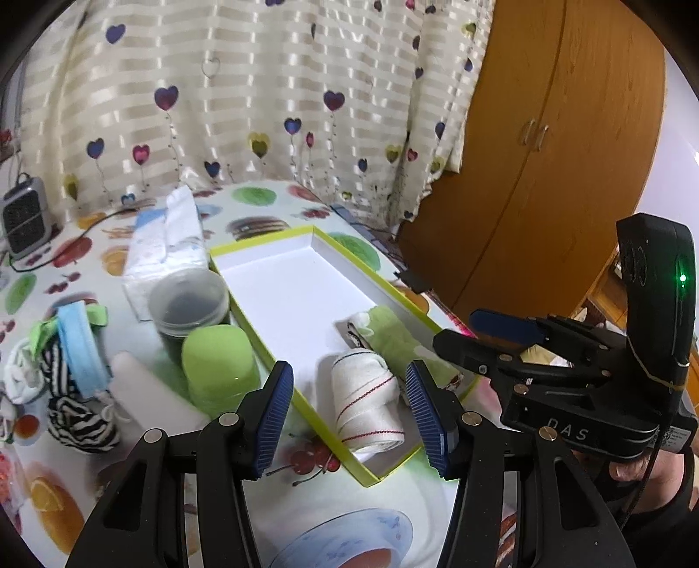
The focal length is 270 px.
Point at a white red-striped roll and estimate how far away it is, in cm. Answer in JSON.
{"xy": [364, 401], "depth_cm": 17.0}
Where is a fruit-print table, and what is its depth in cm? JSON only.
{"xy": [271, 206], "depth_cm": 45.6}
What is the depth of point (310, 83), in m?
0.534
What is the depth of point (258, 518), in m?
0.127
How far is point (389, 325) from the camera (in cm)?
23.9
